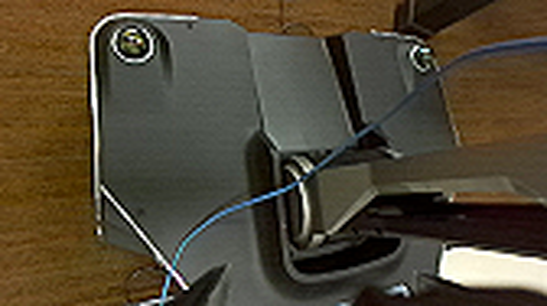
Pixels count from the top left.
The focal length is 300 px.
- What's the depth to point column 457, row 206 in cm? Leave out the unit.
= 28.8
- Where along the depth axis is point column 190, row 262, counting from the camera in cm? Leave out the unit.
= 37.6
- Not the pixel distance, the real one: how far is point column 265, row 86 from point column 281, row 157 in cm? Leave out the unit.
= 16.4
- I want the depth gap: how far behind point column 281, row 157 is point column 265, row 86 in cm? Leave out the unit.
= 10.6
